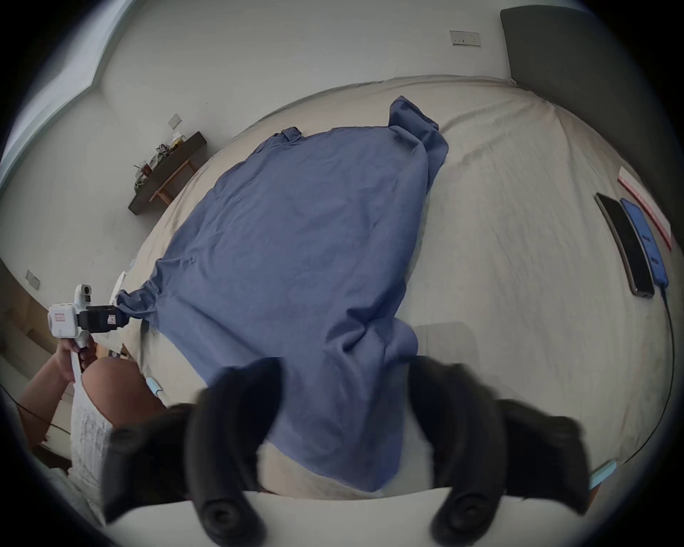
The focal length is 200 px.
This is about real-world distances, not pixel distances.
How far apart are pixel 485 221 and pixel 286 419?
0.827 feet

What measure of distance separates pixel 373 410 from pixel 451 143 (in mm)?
357

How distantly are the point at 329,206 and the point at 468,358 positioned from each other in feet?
0.708

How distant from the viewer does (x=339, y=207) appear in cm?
23.3

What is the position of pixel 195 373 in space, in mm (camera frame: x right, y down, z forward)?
(-181, 123, 189)

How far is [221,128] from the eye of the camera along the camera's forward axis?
1.147m

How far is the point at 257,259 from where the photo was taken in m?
0.265

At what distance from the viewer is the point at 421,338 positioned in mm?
132

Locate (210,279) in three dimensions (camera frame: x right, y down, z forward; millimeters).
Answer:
(-212, 10, 283)

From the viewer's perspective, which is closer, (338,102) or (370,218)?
(370,218)

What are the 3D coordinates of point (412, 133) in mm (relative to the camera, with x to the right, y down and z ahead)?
(107, -212, 246)

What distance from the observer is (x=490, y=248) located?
14.5 centimetres

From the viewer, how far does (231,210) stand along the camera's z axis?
1.152ft

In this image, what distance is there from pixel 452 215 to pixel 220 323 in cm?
29.5

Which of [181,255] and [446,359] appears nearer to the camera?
[446,359]

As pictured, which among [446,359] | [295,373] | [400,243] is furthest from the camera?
[400,243]

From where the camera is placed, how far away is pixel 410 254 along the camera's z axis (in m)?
0.170

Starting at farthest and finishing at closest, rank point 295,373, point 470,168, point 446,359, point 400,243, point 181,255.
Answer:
point 181,255 > point 470,168 > point 400,243 > point 295,373 > point 446,359

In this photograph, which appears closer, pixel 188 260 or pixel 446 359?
pixel 446 359

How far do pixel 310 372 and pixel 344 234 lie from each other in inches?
5.33

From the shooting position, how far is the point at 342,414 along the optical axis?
127 mm

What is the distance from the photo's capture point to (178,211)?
0.590 metres
